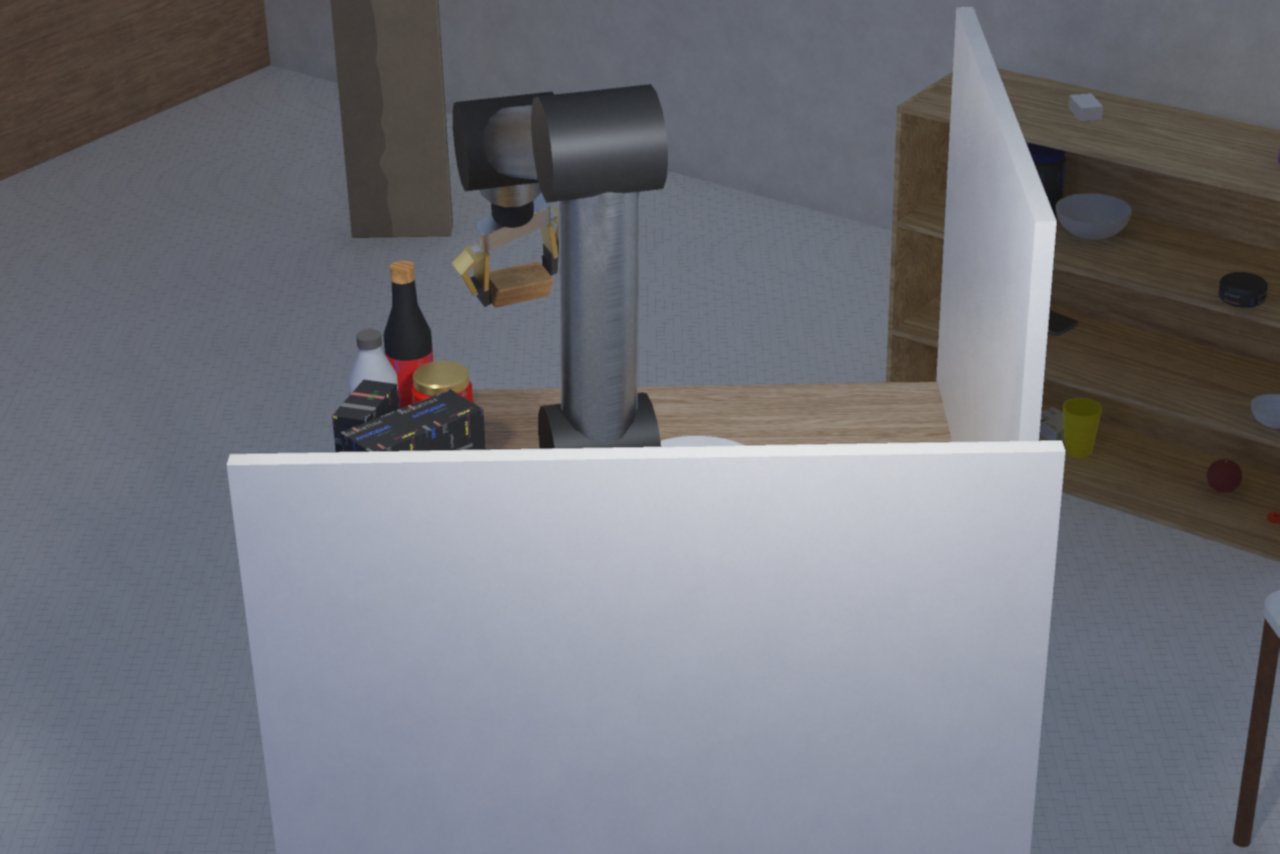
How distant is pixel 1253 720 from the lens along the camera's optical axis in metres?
3.41

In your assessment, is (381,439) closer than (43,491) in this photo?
Yes

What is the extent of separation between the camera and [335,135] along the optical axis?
242.18 inches

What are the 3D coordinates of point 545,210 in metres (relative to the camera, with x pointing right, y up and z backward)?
(-0.116, 0.266, -2.761)

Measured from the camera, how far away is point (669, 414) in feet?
9.48

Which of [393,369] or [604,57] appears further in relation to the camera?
[604,57]

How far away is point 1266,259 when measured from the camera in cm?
424.5

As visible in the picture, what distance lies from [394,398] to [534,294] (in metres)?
0.35

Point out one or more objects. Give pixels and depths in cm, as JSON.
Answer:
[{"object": "block", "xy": [519, 284], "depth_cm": 283.9}]

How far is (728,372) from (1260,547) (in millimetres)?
1237

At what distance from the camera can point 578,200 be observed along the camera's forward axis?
2.23 metres

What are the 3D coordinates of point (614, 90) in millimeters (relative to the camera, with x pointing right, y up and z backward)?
(-25, 332, -2218)

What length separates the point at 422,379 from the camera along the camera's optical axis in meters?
2.73

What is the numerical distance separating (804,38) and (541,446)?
10.415ft

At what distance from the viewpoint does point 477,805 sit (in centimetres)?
235.5

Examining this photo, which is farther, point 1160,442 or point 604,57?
point 604,57

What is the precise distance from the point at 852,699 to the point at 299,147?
13.433ft

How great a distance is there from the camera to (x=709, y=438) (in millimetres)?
2798
